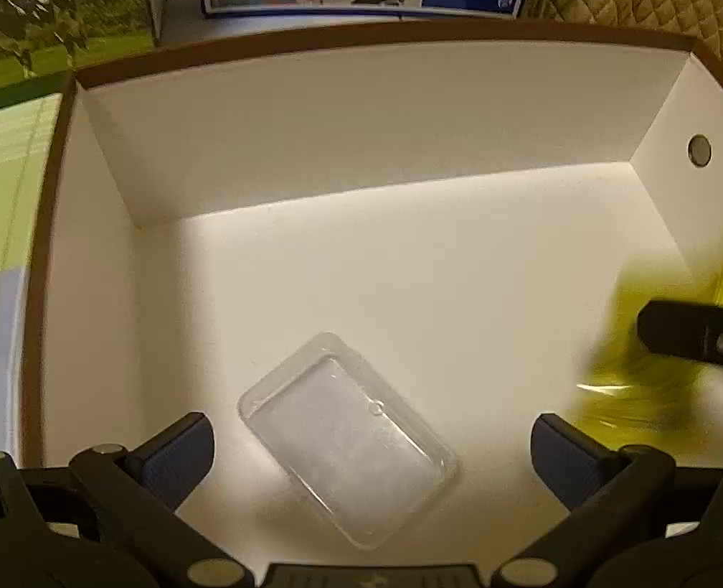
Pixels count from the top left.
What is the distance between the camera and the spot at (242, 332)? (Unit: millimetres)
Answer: 267
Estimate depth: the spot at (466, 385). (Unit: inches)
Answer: 10.3
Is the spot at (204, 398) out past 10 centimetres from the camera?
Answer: Yes
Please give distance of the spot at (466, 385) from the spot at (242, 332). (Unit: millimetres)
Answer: 115
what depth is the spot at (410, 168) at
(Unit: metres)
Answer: 0.306
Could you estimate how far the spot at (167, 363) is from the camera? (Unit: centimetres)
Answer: 25.5
